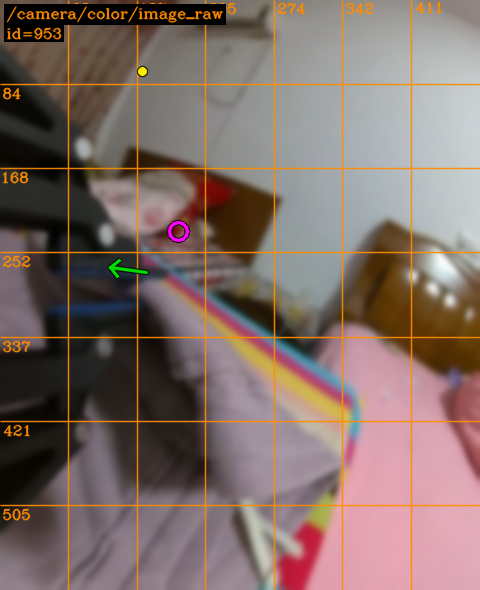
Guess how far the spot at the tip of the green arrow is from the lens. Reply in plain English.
The spot at the tip of the green arrow lies at roughly 8 cm from the camera.
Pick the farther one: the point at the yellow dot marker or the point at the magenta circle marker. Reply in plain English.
Depth comparison of the point at the yellow dot marker and the point at the magenta circle marker: the farther is the point at the yellow dot marker.
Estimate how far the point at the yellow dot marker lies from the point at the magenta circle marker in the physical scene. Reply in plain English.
Measured in 3D, the distance from the point at the magenta circle marker to the point at the yellow dot marker is 195 cm.
